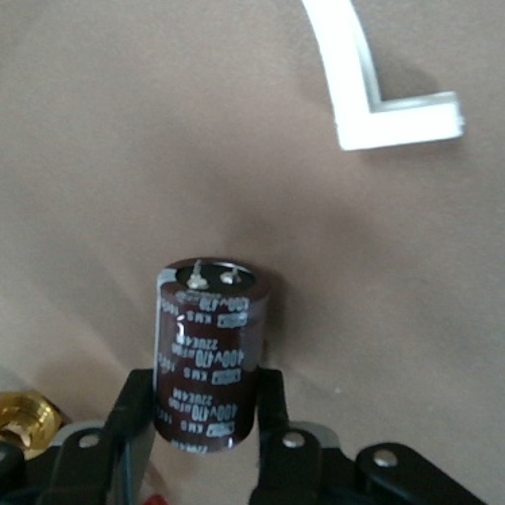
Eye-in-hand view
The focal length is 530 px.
the capacitor located at <212, 301> width across: 3cm
est. length of the capacitor located at <212, 301>: 5cm
camera depth of the capacitor located at <212, 301>: 13cm
